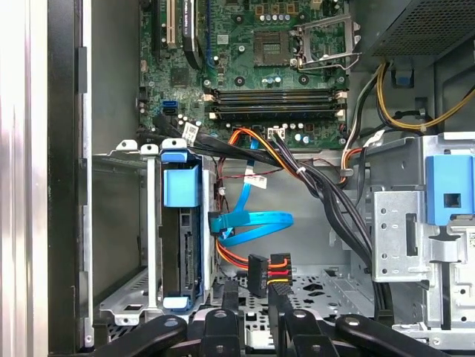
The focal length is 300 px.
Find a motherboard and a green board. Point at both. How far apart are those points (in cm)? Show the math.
Motherboard: pixel (221, 71), depth ≈ 34.7 cm
Green board: pixel (238, 31), depth ≈ 35.0 cm
Gap across the image ≈ 5.2 cm
Depth gap = 35.0 - 34.7 = 0.3 cm
Distance = sqrt(gap across the image^2 + depth gap^2) = sqrt(5.2^2 + 0.3^2) = 5.2 cm
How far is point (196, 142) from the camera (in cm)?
28.1
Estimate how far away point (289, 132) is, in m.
0.342
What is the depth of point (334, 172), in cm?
35.1
